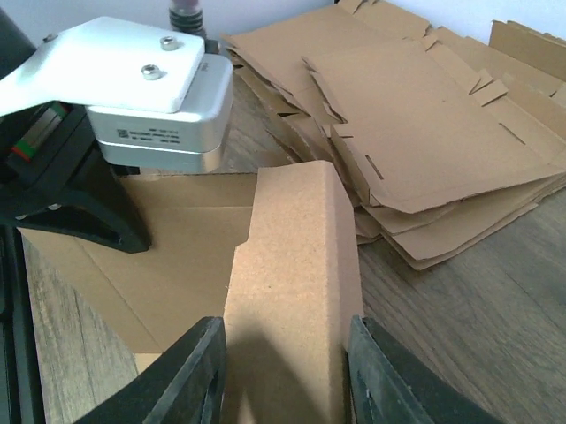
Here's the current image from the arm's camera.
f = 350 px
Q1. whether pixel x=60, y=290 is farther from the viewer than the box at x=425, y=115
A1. no

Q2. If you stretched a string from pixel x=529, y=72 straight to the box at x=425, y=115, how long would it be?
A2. ~16.9 centimeters

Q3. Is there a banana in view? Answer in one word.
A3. No

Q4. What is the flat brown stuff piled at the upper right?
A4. It is a stack of flattened cardboard pieces.

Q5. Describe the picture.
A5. A gripper with two black fingers is at a brown cardboard box on a wooden surface, with another robotic gripper at the left and flattened cardboard piled behind.

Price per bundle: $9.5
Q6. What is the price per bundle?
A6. The price per bundle is $9.5.

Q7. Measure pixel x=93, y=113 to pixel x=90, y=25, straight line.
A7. ~3.6 centimeters

